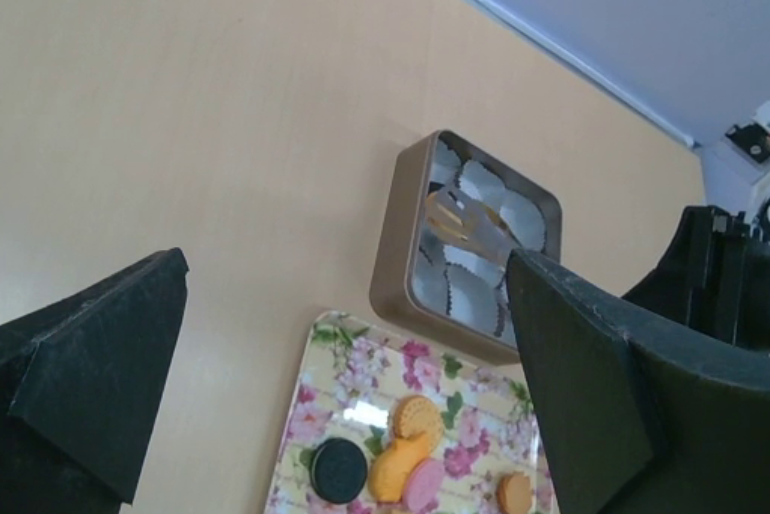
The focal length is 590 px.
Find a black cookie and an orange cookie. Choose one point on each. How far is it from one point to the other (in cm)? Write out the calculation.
Black cookie: pixel (339, 465), depth ≈ 44.4 cm
Orange cookie: pixel (416, 416), depth ≈ 49.3 cm
Difference in the image plane ≈ 6.5 cm
Depth difference = 49.3 - 44.4 = 4.9 cm
Distance = sqrt(difference in the image plane^2 + depth difference^2) = sqrt(6.5^2 + 4.9^2) = 8.1 cm
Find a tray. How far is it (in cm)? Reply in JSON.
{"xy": [359, 368], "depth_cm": 49.1}
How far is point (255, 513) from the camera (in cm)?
41.2
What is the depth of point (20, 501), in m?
0.080
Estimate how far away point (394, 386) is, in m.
0.505
